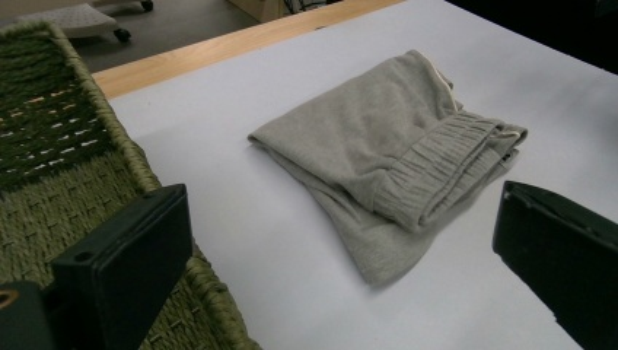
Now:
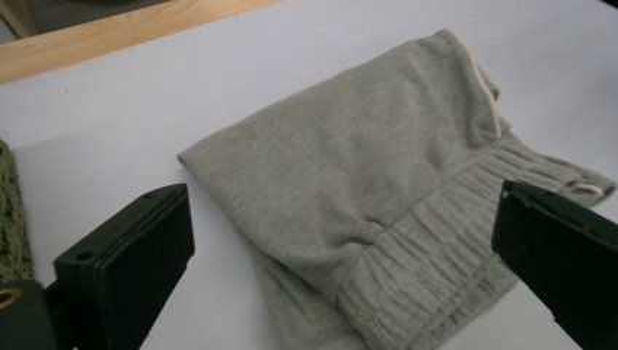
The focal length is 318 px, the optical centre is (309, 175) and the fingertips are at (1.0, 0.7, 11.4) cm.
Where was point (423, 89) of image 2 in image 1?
[404, 87]
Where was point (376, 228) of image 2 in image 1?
[392, 159]
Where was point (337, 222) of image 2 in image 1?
[366, 161]
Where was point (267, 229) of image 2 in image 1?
[325, 166]
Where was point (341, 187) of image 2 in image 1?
[363, 146]
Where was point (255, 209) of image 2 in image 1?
[314, 157]
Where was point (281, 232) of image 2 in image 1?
[333, 168]
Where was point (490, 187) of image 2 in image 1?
[455, 132]
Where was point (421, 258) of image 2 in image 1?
[421, 172]
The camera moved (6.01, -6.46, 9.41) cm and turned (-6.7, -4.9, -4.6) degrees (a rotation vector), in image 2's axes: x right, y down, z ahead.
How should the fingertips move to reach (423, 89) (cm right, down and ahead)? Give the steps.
In image 1: (404, 87)
Lens distortion: small
With the camera's turn undone = (404, 87) rotated by (6.7, 4.9, 4.6) degrees = (448, 52)
Shift in y = 52 - 89 = -37 px
Pixels from centre = 52 - 175 = -123 px
Depth = (focal length * move down - pixels from centre * move ahead) / shift = (318 * (-6.46) - (-123) * 9.41) / (-37) = (-2054.28 - (-1157.43)) / (-37) = -896.85 / (-37) = 24.2 cm
Right of the camera = (x - centre x) * depth / focal length = (423 - 309) * 24.2 / 318 = 8.7 cm
Down from the camera = (y - centre y) * depth / focal length = (89 - 175) * 24.2 / 318 = -6.5 cm
Offset = (right, down, depth) - fingertips = (8.7, -6.5, 24.2) - (1.0, 0.7, 11.4) = (7.7, -7.2, 12.8) cm
Between the fingers? no
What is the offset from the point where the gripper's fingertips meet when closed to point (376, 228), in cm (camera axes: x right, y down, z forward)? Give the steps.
In image 1: (392, 159)
Lens distortion: small
With the camera's turn undone = (392, 159) rotated by (6.7, 4.9, 4.6) degrees = (426, 129)
Shift in y = 129 - 228 = -99 px
Pixels from centre = 129 - 175 = -46 px
Depth = (focal length * move down - pixels from centre * move ahead) / shift = (318 * (-6.46) - (-46) * 9.41) / (-99) = (-2054.28 - (-432.86)) / (-99) = -1621.42 / (-99) = 16.4 cm
Right of the camera = (x - centre x) * depth / focal length = (376 - 309) * 16.4 / 318 = 3.5 cm
Down from the camera = (y - centre y) * depth / focal length = (228 - 175) * 16.4 / 318 = 2.7 cm
Offset = (right, down, depth) - fingertips = (3.5, 2.7, 16.4) - (1.0, 0.7, 11.4) = (2.5, 2.0, 5.0) cm
Between the fingers? no
